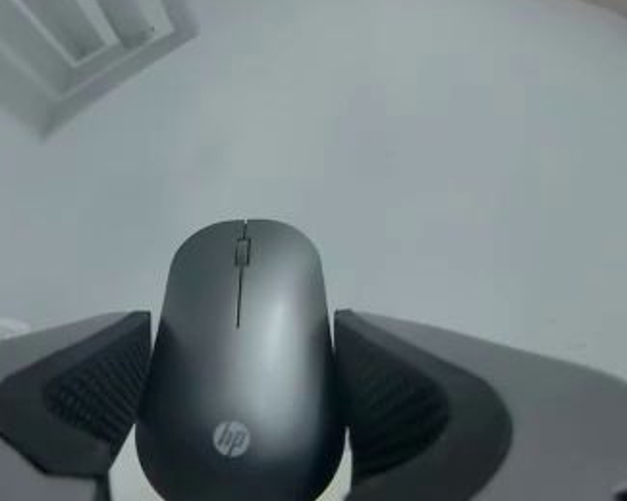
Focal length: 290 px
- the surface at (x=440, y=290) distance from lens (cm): 69.5
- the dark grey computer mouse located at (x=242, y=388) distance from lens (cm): 8.0
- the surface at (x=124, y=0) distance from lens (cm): 58.5
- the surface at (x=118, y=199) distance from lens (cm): 66.7
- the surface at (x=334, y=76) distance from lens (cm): 77.1
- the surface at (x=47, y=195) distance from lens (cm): 64.7
